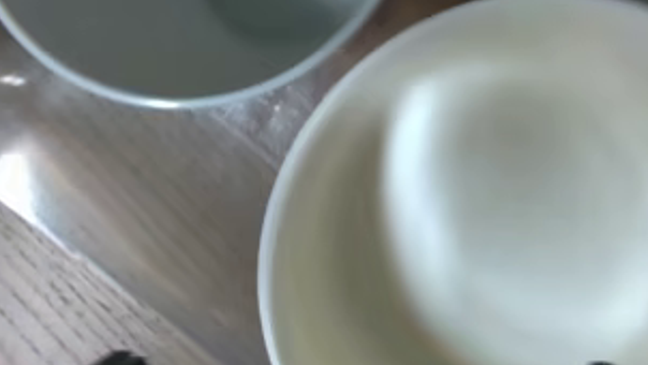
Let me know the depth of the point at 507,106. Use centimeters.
19 centimeters

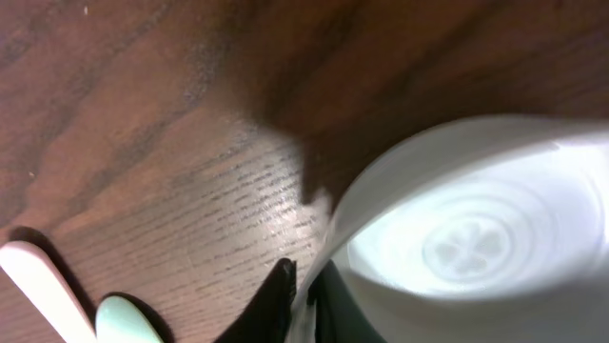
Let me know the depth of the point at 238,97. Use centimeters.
10 centimeters

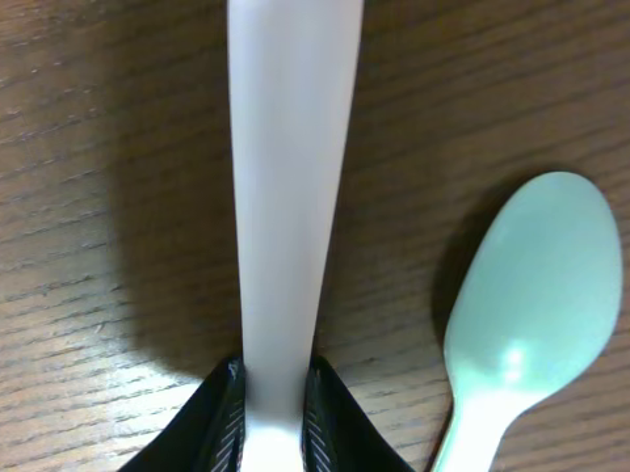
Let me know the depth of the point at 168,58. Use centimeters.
7 centimeters

